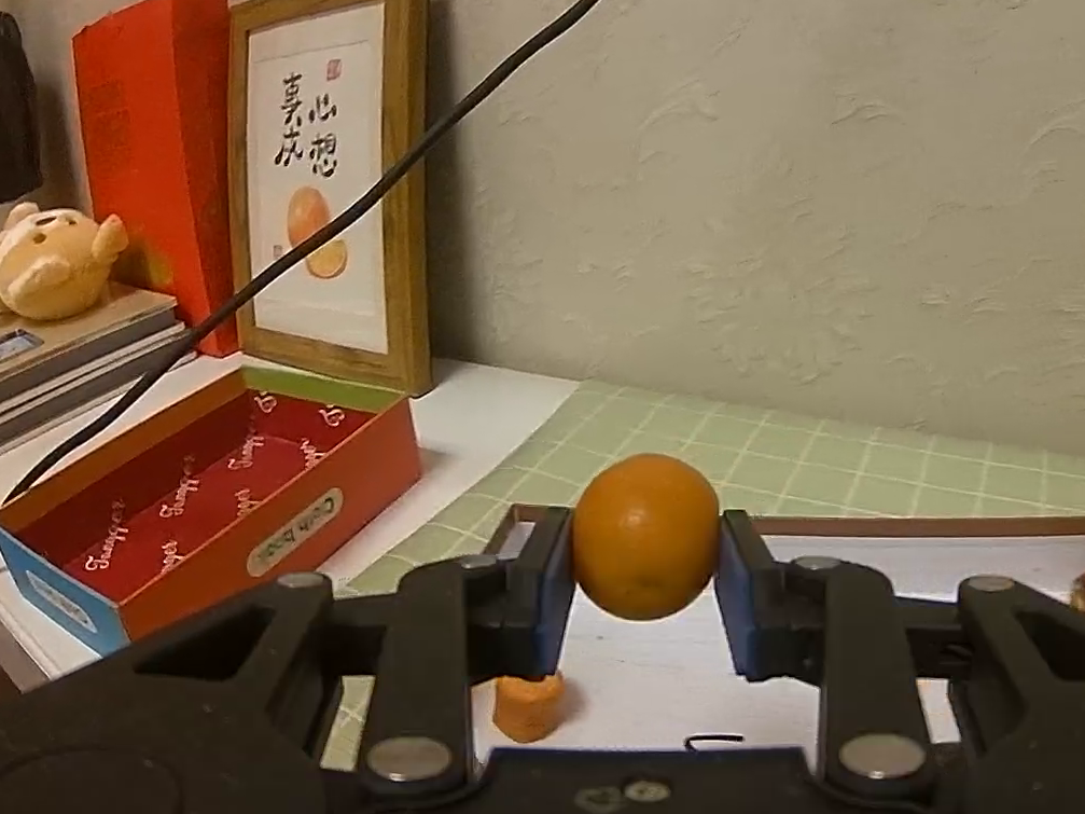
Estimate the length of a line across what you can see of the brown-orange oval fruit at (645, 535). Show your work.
True size ~ 3.2 cm
Edge pixels: (645, 454), (645, 619)
Size in pixels = 619 - 454 = 165 px
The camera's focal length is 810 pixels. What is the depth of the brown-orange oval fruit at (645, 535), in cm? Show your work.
Depth = focal length * true size / size in pixels = 810 * 3.2 / 165 = 15.7 cm
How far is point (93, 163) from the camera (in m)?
0.75
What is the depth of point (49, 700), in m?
0.06
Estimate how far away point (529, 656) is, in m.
0.11
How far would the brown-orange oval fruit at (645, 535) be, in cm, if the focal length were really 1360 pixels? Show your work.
Depth = focal length * true size / size in pixels = 1360 * 3.2 / 165 = 26.4 cm
